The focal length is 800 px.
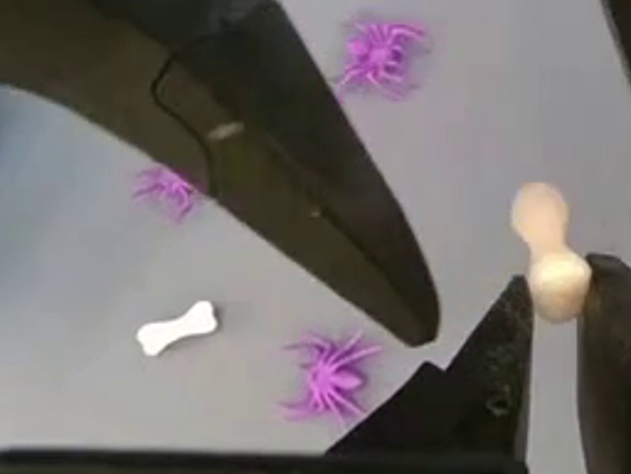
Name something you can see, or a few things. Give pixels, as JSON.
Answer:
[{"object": "small white bone", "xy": [543, 253]}]

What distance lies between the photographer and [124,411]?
27.0 cm

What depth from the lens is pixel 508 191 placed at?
0.727 ft

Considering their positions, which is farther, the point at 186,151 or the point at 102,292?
the point at 102,292

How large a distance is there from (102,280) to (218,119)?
0.193 m

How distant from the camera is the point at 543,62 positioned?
8.78 inches

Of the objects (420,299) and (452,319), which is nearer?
(420,299)

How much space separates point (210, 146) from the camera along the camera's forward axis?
104 millimetres

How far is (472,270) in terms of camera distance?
0.223 m

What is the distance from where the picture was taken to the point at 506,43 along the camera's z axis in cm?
23.0

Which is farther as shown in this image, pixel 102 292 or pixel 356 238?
pixel 102 292

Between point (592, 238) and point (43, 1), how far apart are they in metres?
0.157

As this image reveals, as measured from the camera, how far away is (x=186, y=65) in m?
0.100

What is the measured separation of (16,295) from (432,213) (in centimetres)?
15.4

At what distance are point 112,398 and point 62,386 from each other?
0.021 meters

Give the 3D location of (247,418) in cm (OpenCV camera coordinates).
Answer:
(-1.8, 5.3, 24.8)

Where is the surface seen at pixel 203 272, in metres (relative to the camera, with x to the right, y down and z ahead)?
(-0.034, 0.011, 0.266)

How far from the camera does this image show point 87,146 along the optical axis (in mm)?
299
